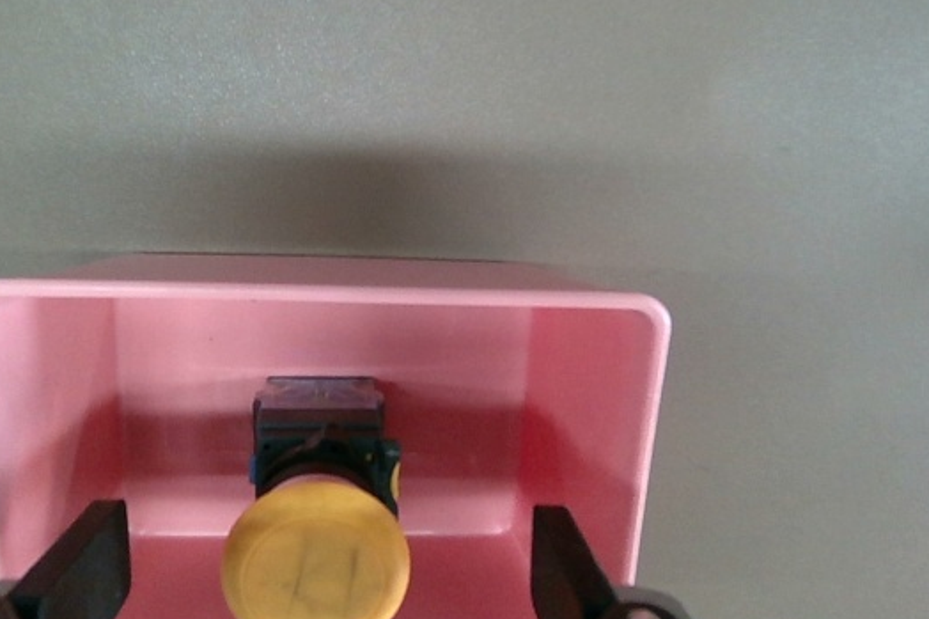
Input: Please give the three-axis offset from the jaws to the pink bin at [305, 295]. [mm] Roughly is fine. Digits only. Use signs: + is left and up and forward.
Output: 5, 57, -16
Input: Distance, please: fingertips to the yellow button at [316, 568]. [mm] Roughly is fine. Digits only.
Output: 26
